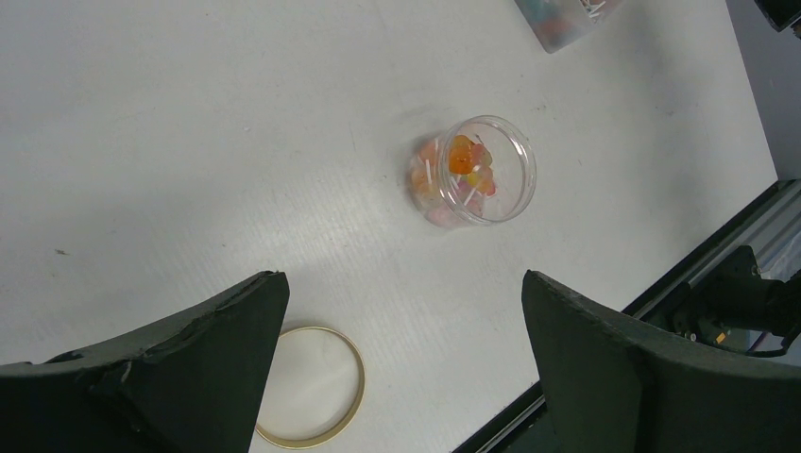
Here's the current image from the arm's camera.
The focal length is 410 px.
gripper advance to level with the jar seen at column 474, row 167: 16.1 cm.
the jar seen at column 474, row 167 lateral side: Right.
